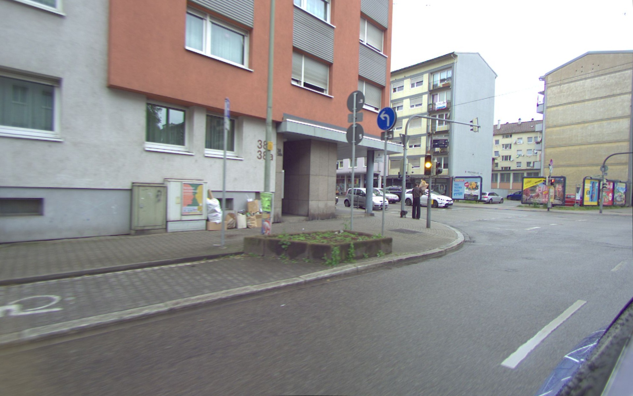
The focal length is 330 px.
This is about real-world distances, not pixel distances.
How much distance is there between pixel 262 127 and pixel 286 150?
2.93m

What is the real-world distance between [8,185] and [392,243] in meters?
8.97

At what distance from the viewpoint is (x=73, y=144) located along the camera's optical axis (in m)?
7.69

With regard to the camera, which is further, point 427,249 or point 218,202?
point 218,202

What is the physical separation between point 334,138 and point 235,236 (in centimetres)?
621

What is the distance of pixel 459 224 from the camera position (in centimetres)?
1500

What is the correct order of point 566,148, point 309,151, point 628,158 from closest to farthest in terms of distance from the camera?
point 309,151
point 628,158
point 566,148

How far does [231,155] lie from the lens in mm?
10548

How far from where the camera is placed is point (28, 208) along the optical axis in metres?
7.35

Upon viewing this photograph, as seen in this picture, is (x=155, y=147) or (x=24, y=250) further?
(x=155, y=147)

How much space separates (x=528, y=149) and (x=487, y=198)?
169 feet

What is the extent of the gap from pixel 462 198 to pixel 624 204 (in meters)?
17.4

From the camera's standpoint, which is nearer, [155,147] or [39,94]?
[39,94]

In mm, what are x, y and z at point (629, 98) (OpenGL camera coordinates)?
(38811, 11276, -40072)

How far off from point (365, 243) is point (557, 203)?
34.6 meters

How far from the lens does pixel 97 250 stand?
647 cm

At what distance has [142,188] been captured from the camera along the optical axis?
852 centimetres

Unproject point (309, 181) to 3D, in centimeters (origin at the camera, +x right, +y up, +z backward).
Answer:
(-14, 47, -1324)

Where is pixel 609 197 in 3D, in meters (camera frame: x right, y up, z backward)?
(32.19, -0.37, -35.41)

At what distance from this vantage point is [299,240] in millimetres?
6698

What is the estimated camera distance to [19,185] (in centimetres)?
705

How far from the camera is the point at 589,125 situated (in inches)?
1712

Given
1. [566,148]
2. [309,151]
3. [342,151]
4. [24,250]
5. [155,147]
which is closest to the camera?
[24,250]
